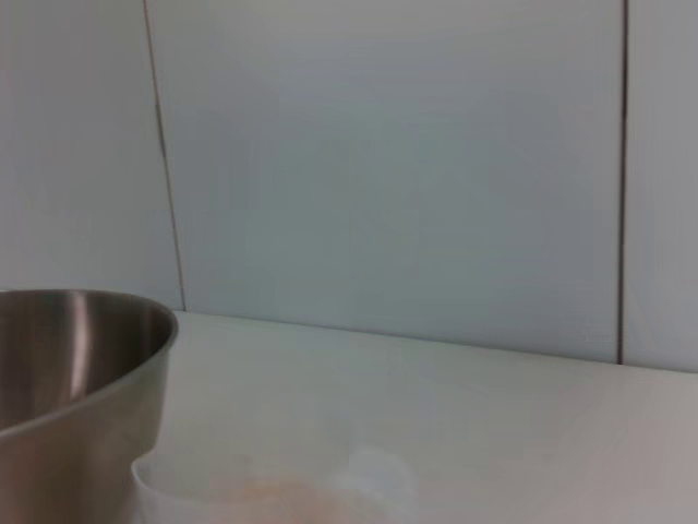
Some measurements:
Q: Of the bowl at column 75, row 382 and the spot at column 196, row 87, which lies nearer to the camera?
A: The bowl at column 75, row 382.
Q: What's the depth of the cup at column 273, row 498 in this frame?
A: 32.4 cm.
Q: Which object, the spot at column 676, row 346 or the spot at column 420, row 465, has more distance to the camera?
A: The spot at column 676, row 346.
